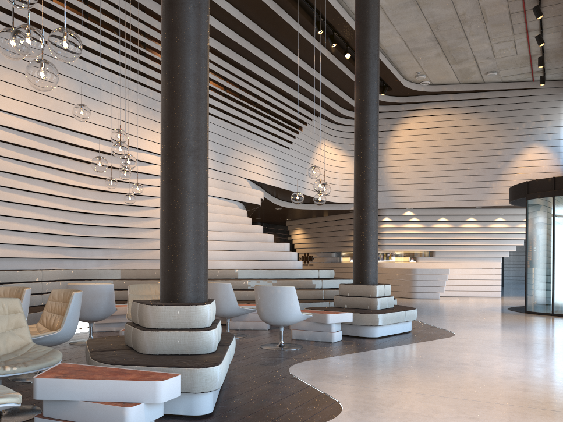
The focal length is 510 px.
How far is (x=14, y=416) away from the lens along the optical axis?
3.19m

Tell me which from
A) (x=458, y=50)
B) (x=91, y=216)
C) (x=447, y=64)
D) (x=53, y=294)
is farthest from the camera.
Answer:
(x=447, y=64)

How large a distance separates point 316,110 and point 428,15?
418 cm

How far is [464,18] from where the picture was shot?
11215mm

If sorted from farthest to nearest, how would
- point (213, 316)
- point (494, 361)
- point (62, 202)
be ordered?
point (62, 202) > point (494, 361) > point (213, 316)

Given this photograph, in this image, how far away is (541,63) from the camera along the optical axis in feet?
42.2

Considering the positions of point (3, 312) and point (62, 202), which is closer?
point (3, 312)

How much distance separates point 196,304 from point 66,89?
4895 millimetres

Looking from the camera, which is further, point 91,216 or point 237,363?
point 91,216

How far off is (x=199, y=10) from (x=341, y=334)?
171 inches

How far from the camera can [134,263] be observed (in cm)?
880

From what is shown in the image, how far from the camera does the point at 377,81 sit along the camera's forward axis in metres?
8.08

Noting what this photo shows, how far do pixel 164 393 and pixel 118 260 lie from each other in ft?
21.0

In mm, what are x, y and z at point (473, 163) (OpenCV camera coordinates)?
(5521, -1338, 15108)

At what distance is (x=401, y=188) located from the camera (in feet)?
51.1

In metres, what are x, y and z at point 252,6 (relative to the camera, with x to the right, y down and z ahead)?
(-0.53, -3.75, 9.93)

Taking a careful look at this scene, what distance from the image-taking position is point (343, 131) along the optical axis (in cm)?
1600

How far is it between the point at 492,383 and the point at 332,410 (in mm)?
1647

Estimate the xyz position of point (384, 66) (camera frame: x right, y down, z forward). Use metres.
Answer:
(2.56, -3.57, 13.25)

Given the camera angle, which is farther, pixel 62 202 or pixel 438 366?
pixel 62 202

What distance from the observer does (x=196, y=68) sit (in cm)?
405

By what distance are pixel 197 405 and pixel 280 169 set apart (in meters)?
9.82

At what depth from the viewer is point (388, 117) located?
15.8 meters
